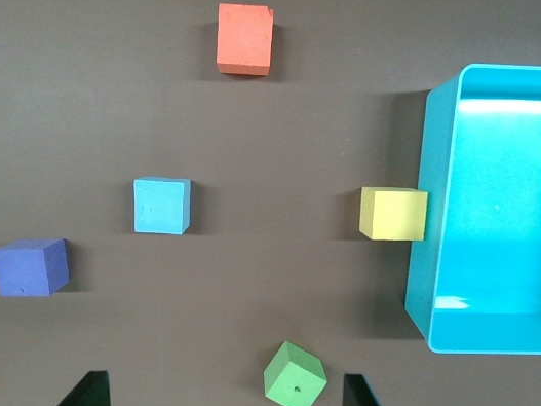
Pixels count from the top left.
| the resting block near x=296, y=377 distance from fingertips | 15.1 inches |
| estimated depth of the blue block near x=161, y=197 | 18.5 inches |
| EE vertical move in image to aim at the blue block near x=161, y=197 | up |
| TCP lateral offset to the blue block near x=161, y=197 | 3.9 inches left |
